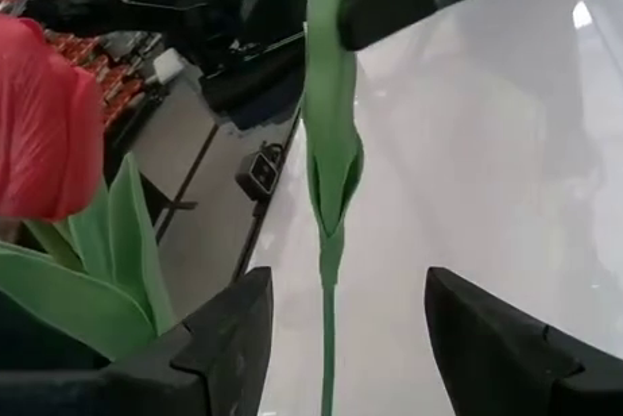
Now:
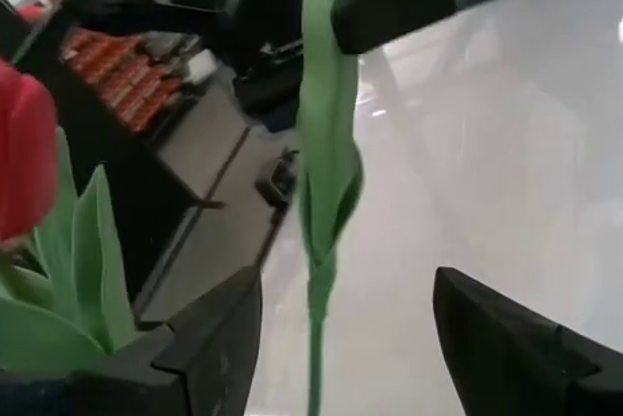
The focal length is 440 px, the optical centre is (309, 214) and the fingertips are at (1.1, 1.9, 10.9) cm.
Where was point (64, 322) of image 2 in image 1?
[121, 293]
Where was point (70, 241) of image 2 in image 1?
[106, 225]
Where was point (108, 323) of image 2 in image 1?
[151, 301]
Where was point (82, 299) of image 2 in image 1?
[120, 280]
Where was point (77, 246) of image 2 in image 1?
[114, 229]
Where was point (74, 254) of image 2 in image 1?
[112, 237]
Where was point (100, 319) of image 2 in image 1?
[144, 297]
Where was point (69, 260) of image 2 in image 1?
[105, 243]
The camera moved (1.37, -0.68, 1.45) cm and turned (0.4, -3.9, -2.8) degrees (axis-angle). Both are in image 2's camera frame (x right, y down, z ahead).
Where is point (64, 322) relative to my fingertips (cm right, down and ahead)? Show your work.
Match in image 1: (121, 293)
Lens distortion: small
With the camera's turn undone = (121, 293) rotated by (-0.4, 3.9, 2.8) degrees = (152, 286)
Parallax in x = 152 - 64 = 88 px
Pixels from centre = 152 - 309 = -157 px
Depth = (focal length * move right - pixels from centre * move ahead) / parallax = (440 * 1.37 - (-157) * 1.45) / 88 = (602.8 - (-227.65)) / 88 = 830.45 / 88 = 9.4 cm
Right of the camera = (x - centre x) * depth / focal length = (64 - 309) * 9.4 / 440 = -5.2 cm
Down from the camera = (y - centre y) * depth / focal length = (322 - 214) * 9.4 / 440 = 2.3 cm
From the fingertips = (right, down, depth) - fingertips = (-5.2, 2.3, 9.4) - (1.1, 1.9, 10.9) = (-6.3, 0.4, -1.5) cm
Between the fingers? no
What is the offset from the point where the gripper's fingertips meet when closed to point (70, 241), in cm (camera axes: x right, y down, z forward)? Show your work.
Match in image 1: (106, 225)
Lens distortion: small
With the camera's turn undone = (106, 225) rotated by (-0.4, 3.9, 2.8) degrees = (141, 219)
Parallax in x = 141 - 70 = 71 px
Pixels from centre = 141 - 309 = -168 px
Depth = (focal length * move right - pixels from centre * move ahead) / parallax = (440 * 1.37 - (-168) * 1.45) / 71 = (602.8 - (-243.6)) / 71 = 846.4 / 71 = 11.9 cm
Right of the camera = (x - centre x) * depth / focal length = (70 - 309) * 11.9 / 440 = -6.5 cm
Down from the camera = (y - centre y) * depth / focal length = (241 - 214) * 11.9 / 440 = 0.7 cm
From the fingertips = (right, down, depth) - fingertips = (-6.5, 0.7, 11.9) - (1.1, 1.9, 10.9) = (-7.6, -1.2, 1.0) cm
Between the fingers? no
